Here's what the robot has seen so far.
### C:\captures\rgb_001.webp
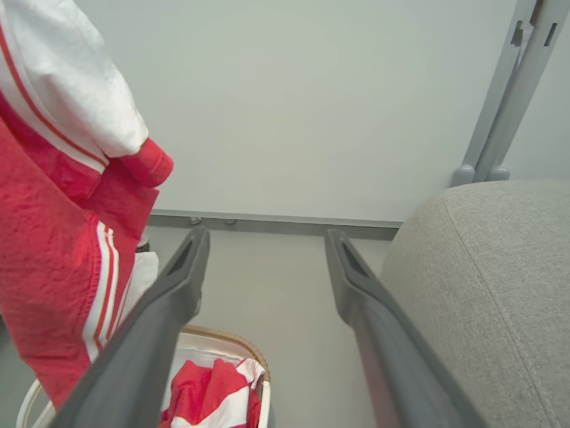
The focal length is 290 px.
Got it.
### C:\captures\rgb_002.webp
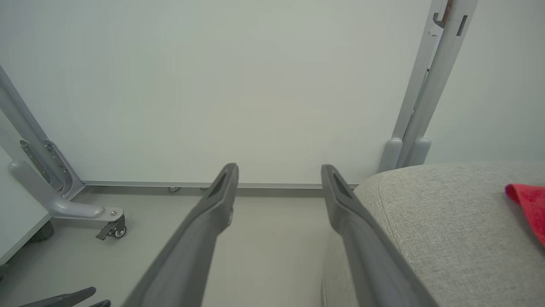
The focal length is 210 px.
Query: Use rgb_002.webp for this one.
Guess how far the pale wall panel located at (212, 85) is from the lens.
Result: I'd estimate 0.457 meters.
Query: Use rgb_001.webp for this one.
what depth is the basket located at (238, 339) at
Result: About 0.407 meters from the camera.
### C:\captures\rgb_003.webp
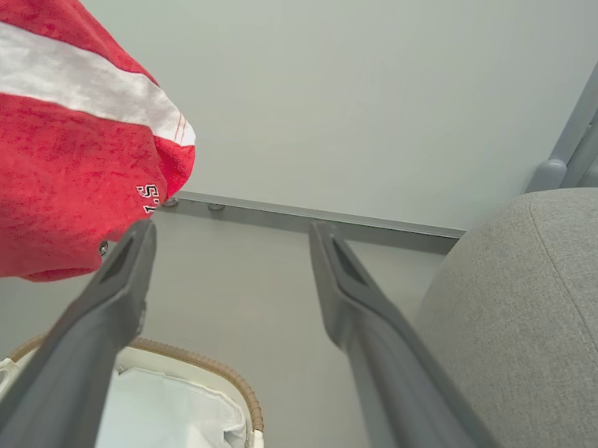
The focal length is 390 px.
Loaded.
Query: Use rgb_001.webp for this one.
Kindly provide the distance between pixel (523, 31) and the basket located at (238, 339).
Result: I get 0.664 meters.
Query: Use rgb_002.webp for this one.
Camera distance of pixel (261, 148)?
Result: About 0.544 meters from the camera.
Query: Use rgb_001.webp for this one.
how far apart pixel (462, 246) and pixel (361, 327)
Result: Somewhere around 0.286 meters.
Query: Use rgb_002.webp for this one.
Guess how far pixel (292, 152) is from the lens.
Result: I'd estimate 0.545 meters.
